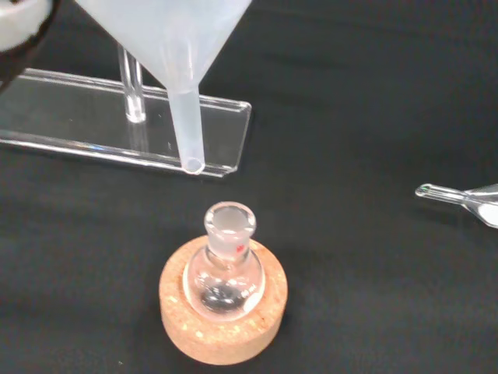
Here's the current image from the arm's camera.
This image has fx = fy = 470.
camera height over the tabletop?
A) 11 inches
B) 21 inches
A
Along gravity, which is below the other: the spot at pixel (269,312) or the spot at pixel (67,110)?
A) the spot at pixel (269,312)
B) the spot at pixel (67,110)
B
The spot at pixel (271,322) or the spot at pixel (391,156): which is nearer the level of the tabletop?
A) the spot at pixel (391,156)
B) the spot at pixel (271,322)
A
